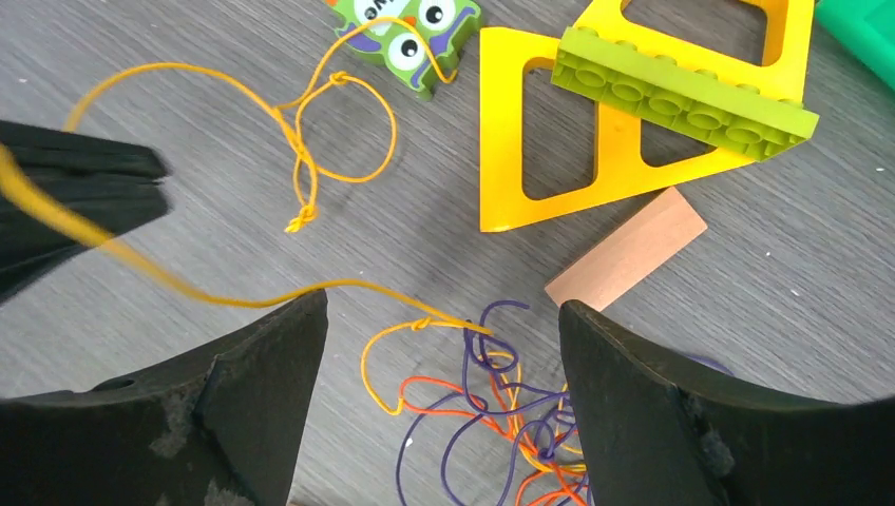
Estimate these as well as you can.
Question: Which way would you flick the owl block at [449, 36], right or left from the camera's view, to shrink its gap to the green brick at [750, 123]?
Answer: right

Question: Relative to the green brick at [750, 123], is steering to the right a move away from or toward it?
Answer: toward

